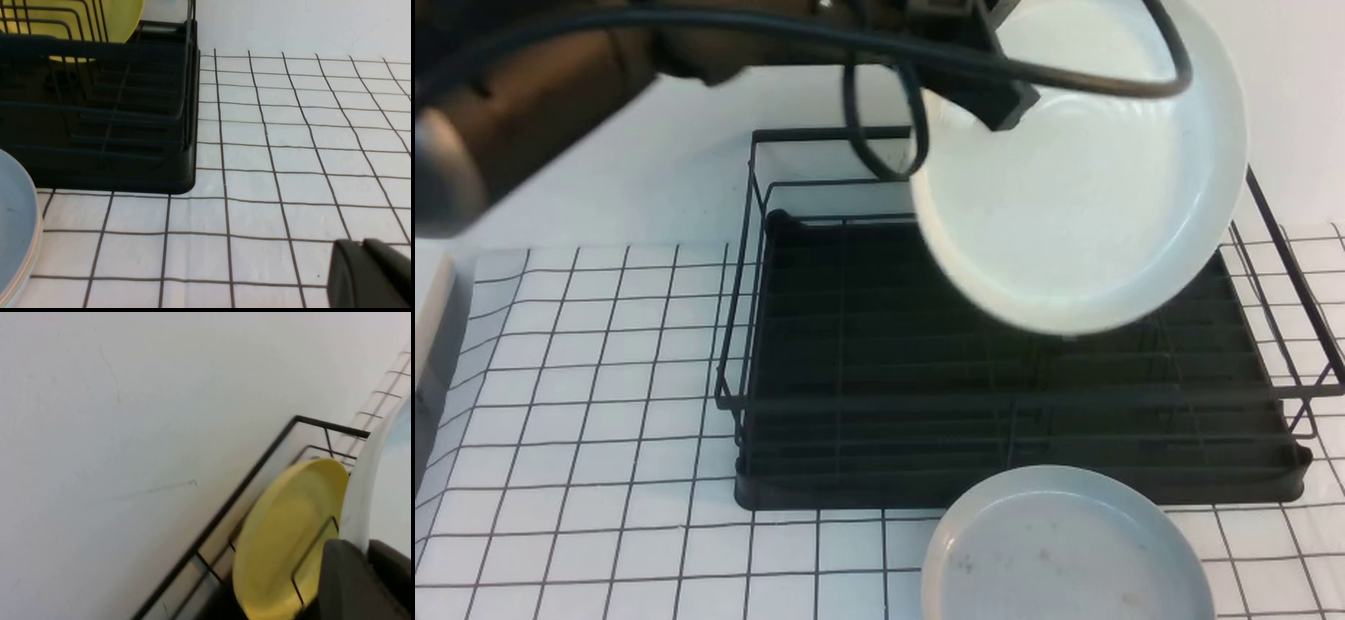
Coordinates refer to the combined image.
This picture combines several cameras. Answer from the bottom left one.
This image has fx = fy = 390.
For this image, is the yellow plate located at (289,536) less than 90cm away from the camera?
Yep.
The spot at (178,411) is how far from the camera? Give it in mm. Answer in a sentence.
The spot at (178,411) lies at roughly 353mm from the camera.
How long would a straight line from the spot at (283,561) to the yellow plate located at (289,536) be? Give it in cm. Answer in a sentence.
The vector from the spot at (283,561) to the yellow plate located at (289,536) has a length of 2.9cm.
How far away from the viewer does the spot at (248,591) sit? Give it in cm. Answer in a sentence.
The range from the camera to the spot at (248,591) is 39.2cm.
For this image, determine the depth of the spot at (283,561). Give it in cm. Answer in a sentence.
The spot at (283,561) is at a depth of 42.9cm.
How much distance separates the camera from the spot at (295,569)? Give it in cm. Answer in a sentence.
The estimated depth of the spot at (295,569) from the camera is 44.5cm.
